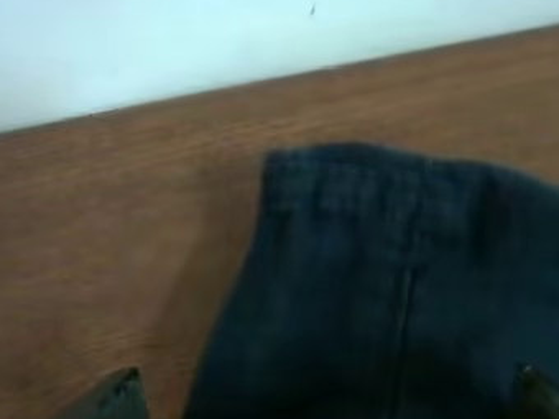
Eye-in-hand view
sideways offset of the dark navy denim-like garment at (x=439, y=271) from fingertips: Right by 2.6cm
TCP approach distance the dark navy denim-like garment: 3.5cm
